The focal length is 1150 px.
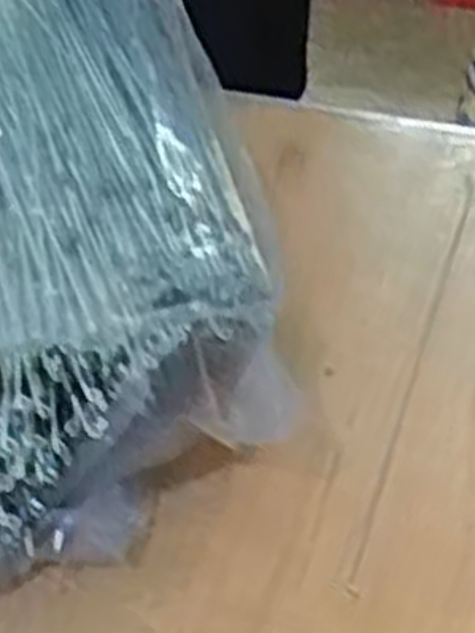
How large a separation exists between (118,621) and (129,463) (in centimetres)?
4.0

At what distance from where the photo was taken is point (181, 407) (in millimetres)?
287

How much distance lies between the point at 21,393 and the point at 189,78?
0.145m

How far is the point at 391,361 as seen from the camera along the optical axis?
343 millimetres

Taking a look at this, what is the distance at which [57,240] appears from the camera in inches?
12.61

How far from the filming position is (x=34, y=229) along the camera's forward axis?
326mm

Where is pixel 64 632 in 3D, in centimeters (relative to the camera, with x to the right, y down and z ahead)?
(-4.4, 7.9, 28.4)

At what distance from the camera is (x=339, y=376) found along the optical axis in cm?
33.6

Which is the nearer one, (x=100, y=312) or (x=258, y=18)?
(x=100, y=312)

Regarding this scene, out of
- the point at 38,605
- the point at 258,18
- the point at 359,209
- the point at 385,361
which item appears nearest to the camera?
the point at 38,605

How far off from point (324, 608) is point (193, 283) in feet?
0.296

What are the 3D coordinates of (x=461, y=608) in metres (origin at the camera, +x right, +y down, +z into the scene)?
(0.058, 0.075, 0.287)

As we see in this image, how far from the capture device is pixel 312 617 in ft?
0.931

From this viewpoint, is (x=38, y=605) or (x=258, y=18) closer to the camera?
(x=38, y=605)

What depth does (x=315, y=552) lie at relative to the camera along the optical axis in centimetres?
29.8

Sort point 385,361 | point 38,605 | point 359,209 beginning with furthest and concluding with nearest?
1. point 359,209
2. point 385,361
3. point 38,605

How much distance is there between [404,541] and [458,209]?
131 mm

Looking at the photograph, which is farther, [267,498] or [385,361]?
[385,361]

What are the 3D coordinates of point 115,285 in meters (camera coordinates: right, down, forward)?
(-0.032, -0.008, 0.303)

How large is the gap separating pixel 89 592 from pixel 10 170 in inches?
5.03

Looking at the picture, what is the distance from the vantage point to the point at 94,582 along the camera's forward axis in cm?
29.3

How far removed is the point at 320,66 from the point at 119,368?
137.8 cm

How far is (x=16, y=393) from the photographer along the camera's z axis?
0.940 feet
